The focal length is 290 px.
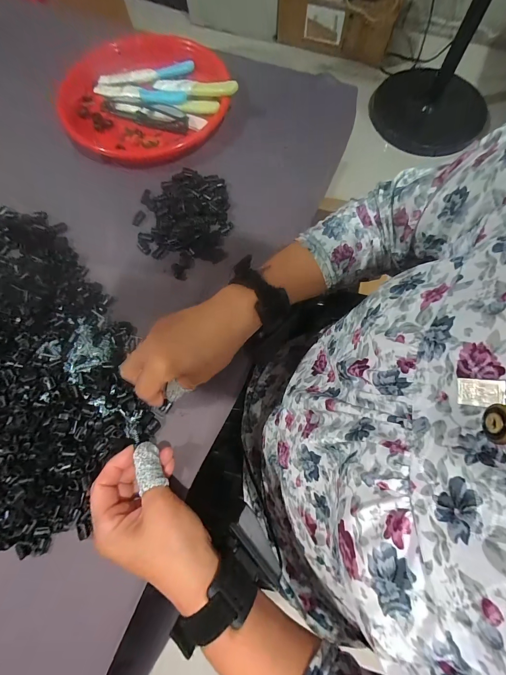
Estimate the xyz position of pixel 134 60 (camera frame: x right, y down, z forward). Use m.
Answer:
(-0.204, -0.478, 0.501)

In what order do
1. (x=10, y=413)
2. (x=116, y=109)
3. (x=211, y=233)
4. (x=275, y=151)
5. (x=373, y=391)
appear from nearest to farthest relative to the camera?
(x=373, y=391) → (x=10, y=413) → (x=211, y=233) → (x=116, y=109) → (x=275, y=151)

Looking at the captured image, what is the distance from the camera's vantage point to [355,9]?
1.297 meters

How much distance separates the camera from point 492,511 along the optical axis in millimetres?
136

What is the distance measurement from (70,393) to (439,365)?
1.095 feet

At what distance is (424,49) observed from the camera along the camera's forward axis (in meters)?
1.432

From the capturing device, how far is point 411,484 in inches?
6.36

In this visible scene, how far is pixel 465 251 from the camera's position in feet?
0.660

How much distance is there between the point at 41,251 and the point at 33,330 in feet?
0.384

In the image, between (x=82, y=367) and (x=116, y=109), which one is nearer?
(x=82, y=367)

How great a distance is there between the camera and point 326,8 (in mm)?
1278

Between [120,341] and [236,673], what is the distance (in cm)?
30.3

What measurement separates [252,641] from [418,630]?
0.426 ft

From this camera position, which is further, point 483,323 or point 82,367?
point 82,367

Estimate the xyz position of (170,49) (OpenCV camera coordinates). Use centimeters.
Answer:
(-13.6, -47.3, 47.8)

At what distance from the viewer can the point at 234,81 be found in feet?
1.404

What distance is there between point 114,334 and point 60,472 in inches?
5.93

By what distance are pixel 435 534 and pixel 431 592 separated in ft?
0.086

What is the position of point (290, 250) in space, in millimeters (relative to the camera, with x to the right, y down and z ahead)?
(39, -90, 302)

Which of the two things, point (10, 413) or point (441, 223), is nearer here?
point (441, 223)

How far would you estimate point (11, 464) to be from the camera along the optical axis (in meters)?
0.285

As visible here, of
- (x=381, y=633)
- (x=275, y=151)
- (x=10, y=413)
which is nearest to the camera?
(x=381, y=633)

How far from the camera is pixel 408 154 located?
1235 mm
